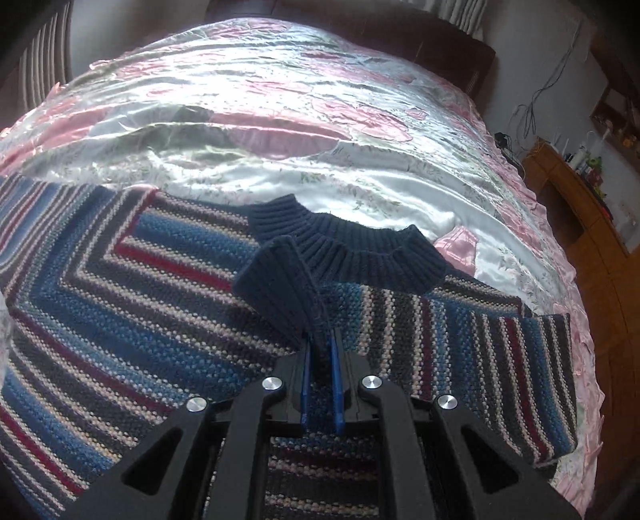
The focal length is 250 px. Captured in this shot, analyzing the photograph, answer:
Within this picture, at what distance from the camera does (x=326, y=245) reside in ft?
0.668

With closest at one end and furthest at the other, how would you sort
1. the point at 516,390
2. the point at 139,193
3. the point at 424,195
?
1. the point at 516,390
2. the point at 139,193
3. the point at 424,195

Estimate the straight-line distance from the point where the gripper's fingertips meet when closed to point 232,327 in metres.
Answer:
0.062

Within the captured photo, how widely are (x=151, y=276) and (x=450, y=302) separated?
245 mm

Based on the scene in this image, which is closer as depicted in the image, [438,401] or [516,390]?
[438,401]

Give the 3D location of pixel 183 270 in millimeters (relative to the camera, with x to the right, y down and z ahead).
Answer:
(-104, -2, 166)

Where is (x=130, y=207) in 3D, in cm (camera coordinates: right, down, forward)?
(-19.0, -6.6, 18.5)

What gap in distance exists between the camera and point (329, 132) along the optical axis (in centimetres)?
33.9

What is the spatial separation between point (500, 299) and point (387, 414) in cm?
22.3

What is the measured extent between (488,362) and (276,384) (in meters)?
0.170

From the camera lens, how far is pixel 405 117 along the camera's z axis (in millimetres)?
479

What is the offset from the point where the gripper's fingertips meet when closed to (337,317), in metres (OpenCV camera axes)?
(0.011, -0.007, 0.031)

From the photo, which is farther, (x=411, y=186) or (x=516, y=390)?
(x=411, y=186)

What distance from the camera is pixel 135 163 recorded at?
0.751 ft

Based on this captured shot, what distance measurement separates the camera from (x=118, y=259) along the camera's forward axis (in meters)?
0.153

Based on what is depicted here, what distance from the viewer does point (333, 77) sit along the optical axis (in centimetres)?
54.5

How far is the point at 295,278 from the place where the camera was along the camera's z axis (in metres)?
0.123

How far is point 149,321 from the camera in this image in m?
0.137

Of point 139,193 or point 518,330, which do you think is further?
point 139,193

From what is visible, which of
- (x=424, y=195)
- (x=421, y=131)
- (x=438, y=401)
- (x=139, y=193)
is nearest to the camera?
(x=438, y=401)

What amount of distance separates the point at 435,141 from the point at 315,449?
1.822 feet

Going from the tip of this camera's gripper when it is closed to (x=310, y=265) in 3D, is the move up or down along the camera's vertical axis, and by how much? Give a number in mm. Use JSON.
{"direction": "up", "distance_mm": 42}

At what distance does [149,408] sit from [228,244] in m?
0.138

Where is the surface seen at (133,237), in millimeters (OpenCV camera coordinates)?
(-165, -32, 170)

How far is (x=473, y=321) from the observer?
0.180 metres

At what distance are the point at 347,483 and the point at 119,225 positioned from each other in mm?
271

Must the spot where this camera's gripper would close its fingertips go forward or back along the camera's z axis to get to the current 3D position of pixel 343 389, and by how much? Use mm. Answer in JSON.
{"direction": "back", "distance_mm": 50}
